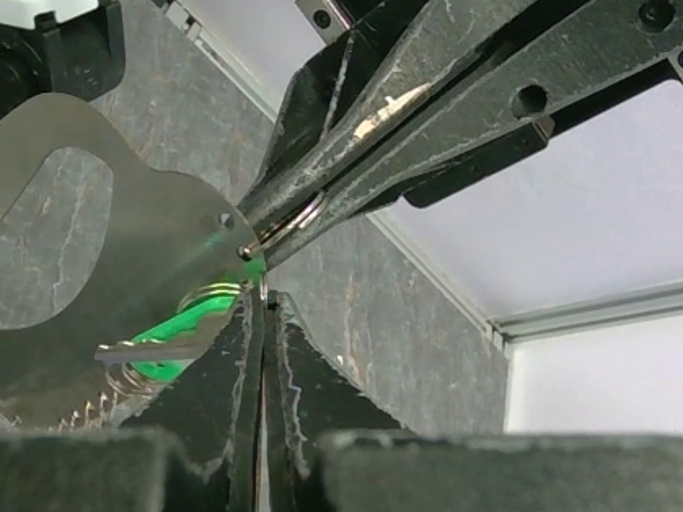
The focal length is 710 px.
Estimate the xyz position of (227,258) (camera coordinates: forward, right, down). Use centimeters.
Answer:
(16.1, -2.7, 0.0)

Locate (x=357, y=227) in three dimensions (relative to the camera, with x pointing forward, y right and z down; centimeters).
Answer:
(81.2, 1.6, -3.3)

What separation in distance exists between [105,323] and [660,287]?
0.89 metres

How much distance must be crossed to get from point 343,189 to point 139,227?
50 mm

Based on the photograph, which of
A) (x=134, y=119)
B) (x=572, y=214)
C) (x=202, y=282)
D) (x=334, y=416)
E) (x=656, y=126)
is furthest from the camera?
(x=572, y=214)

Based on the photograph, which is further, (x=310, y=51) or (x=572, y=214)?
(x=572, y=214)

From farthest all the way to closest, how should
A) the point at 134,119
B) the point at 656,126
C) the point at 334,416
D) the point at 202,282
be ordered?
the point at 656,126
the point at 134,119
the point at 202,282
the point at 334,416

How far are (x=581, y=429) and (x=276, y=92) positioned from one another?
1.851 ft

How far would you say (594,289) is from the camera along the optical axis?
97.3 cm

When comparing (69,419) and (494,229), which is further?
(494,229)

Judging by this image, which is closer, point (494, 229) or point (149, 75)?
point (149, 75)

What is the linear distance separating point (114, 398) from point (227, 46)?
0.63 metres

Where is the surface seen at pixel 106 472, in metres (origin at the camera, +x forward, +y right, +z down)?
(0.033, -0.011, 0.010)

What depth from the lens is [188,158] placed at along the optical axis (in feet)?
2.08

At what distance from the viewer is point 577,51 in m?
0.17

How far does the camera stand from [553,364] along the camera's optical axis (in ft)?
3.30

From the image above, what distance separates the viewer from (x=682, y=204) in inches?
32.38

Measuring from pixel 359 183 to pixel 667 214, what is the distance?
0.76 m

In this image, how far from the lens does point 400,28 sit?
0.20 meters

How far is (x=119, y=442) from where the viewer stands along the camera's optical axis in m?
0.03

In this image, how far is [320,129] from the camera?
19.0 cm

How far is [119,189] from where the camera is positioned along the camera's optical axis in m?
0.17

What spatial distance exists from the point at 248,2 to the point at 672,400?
0.67 meters
